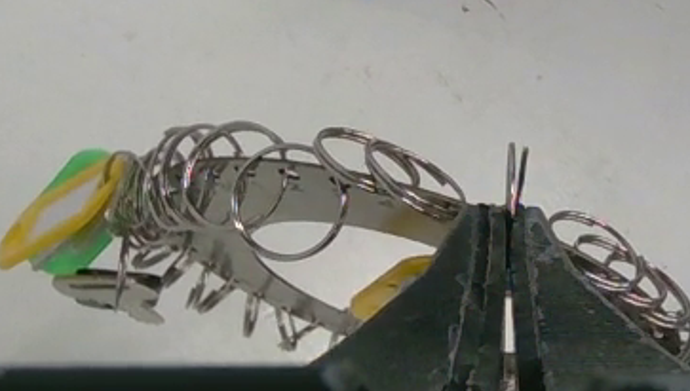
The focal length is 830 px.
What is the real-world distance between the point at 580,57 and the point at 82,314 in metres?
0.307

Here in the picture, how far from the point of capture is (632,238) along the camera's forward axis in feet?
1.483

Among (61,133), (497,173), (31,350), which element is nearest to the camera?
(31,350)

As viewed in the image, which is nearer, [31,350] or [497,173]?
[31,350]

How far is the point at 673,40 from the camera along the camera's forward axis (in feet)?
1.670

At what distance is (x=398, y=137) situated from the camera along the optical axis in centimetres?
45.4

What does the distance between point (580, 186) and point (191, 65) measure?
0.728 ft

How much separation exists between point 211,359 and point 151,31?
0.568 ft

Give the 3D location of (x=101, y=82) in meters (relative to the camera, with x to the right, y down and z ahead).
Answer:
(-0.117, -0.057, 0.435)

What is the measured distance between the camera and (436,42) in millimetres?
483

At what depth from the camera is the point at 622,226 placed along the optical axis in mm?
454

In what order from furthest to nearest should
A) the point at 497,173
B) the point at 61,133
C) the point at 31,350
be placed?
1. the point at 497,173
2. the point at 61,133
3. the point at 31,350

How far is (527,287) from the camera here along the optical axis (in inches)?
3.96

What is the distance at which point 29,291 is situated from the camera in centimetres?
39.2

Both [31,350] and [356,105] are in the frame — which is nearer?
[31,350]

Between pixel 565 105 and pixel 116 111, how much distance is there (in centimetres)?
24.5

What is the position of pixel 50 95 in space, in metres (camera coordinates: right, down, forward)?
(-0.137, -0.049, 0.427)

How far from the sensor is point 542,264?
0.351 feet

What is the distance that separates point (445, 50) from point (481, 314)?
0.402m

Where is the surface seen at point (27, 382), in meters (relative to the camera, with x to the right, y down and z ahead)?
(-0.013, 0.008, 0.038)

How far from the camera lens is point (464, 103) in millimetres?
471

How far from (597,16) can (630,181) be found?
0.117 m
